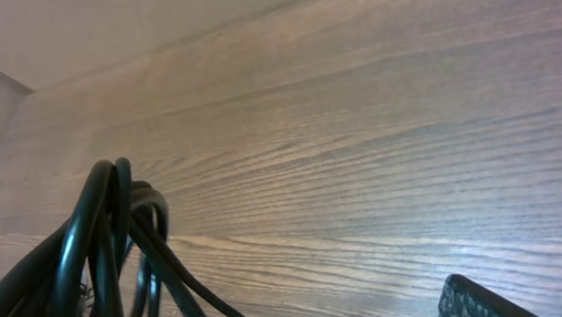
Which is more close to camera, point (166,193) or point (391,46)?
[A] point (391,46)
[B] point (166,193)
A
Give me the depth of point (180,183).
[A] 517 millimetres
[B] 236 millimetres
A
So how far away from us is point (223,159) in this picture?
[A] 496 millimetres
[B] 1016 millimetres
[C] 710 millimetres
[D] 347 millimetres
A
